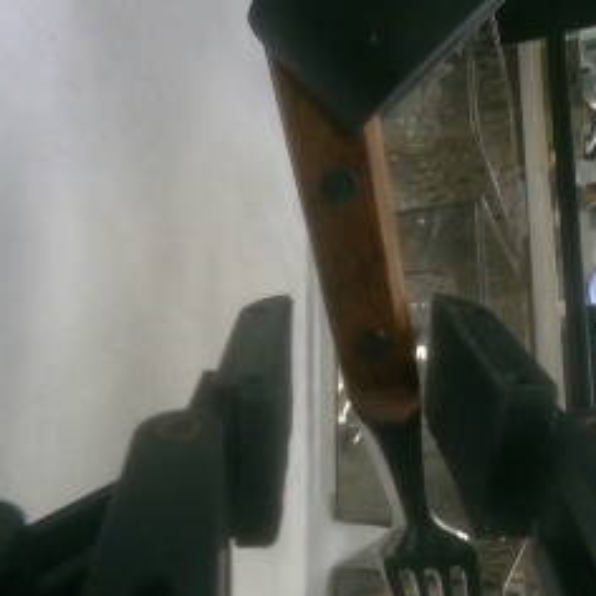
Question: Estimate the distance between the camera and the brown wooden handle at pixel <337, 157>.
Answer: About 81 mm.

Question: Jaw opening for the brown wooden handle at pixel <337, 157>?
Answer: About 13 mm.

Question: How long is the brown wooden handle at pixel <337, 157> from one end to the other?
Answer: About 48 mm.

